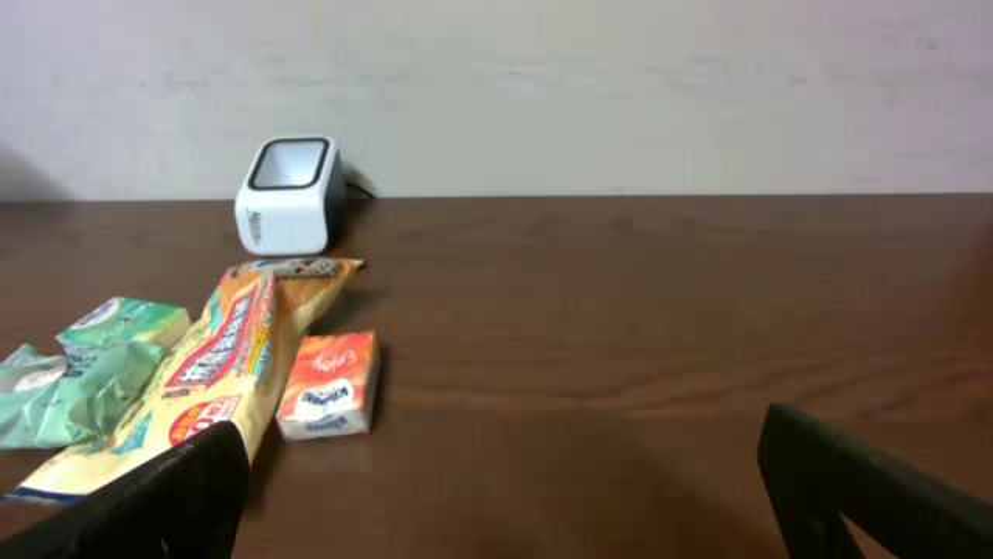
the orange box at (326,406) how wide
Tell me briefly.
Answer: Just about 5.3 cm.
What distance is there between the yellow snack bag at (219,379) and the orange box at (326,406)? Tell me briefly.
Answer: 6.7 cm
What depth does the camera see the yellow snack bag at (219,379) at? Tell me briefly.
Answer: 29.8 cm from the camera.
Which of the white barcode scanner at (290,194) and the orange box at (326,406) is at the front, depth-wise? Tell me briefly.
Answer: Should be the orange box.
